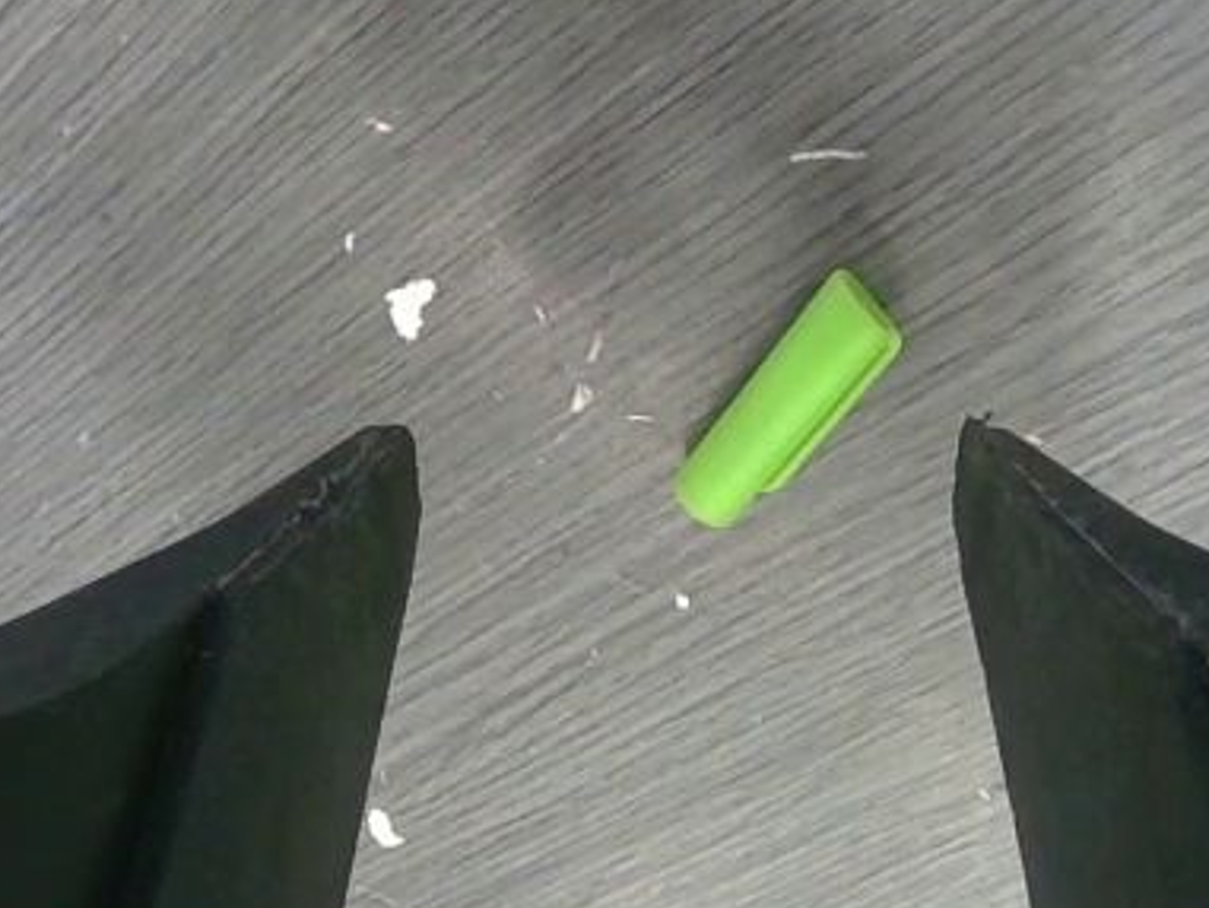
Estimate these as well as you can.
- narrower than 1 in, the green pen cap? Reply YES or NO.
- YES
